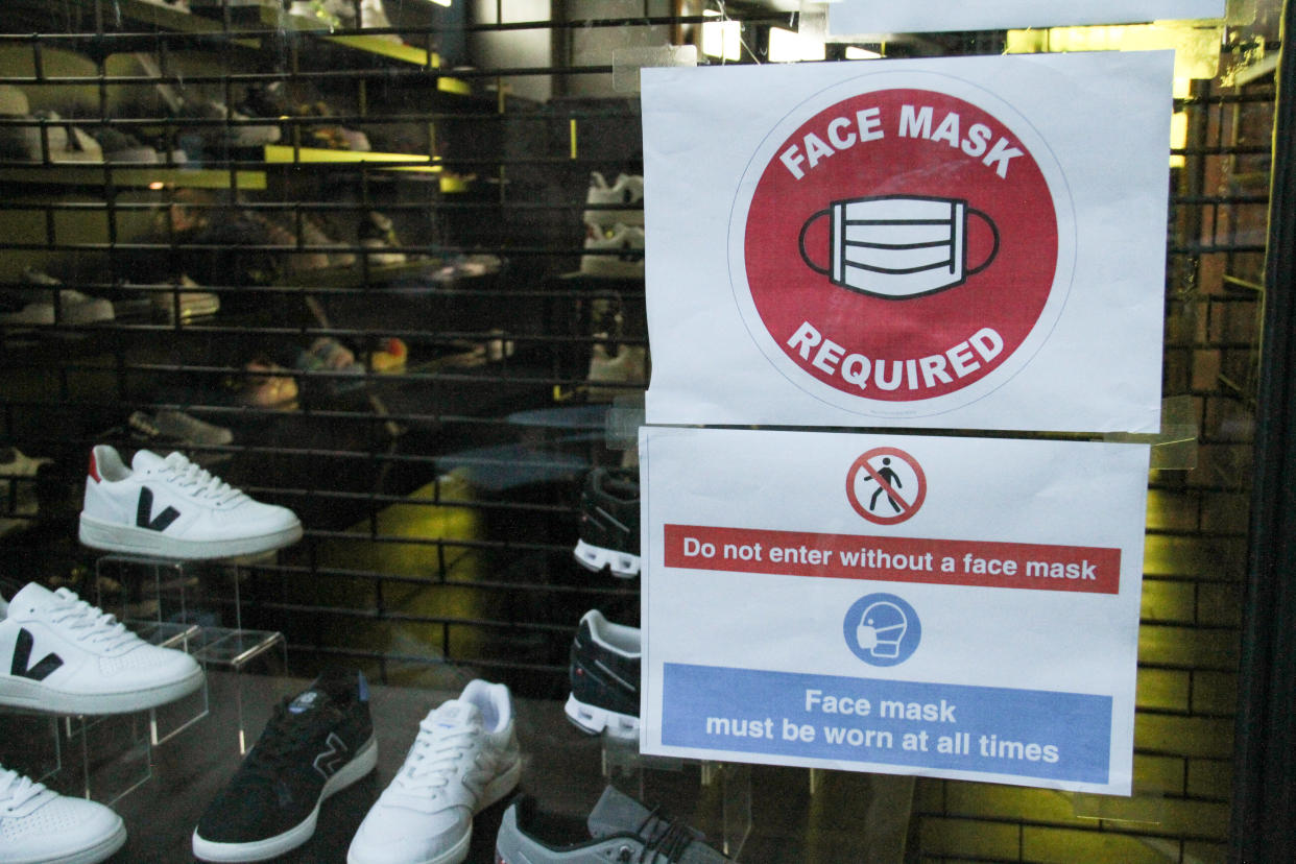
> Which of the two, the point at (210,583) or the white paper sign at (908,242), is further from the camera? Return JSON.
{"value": "point at (210,583)"}
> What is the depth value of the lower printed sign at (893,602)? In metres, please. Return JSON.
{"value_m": 1.039}
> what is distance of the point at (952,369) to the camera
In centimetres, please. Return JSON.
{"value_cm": 101.9}
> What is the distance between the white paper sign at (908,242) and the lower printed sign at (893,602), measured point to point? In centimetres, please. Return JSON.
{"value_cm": 21.0}
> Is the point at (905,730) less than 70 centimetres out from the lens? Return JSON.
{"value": false}
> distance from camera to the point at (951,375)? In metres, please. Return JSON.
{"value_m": 1.019}
